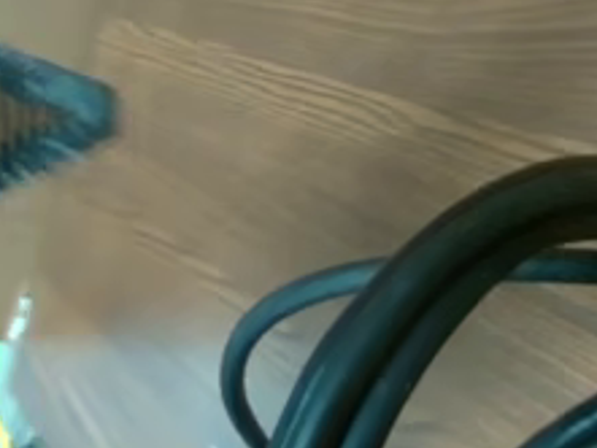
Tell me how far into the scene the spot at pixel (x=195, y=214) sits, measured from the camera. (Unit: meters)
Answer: Approximately 0.710 metres.
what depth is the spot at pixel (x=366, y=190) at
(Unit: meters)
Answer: 0.548 metres.
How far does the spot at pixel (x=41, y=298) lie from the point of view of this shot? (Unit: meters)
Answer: It's roughly 0.945 metres from the lens.
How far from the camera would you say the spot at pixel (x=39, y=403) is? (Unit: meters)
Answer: Approximately 0.910 metres.
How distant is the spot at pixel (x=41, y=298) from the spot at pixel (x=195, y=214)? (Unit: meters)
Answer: I'd say 0.317 metres.
